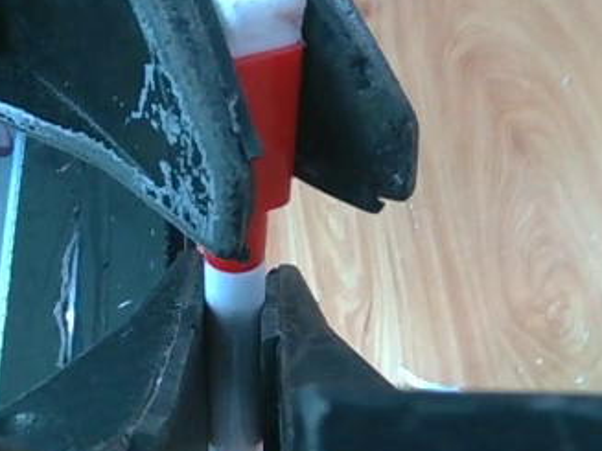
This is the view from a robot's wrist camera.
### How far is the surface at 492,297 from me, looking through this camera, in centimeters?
Roughly 33 centimeters.

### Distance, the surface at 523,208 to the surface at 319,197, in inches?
I get 4 inches.

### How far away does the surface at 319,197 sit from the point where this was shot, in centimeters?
39 centimeters or so.

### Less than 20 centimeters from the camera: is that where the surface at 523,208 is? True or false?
false

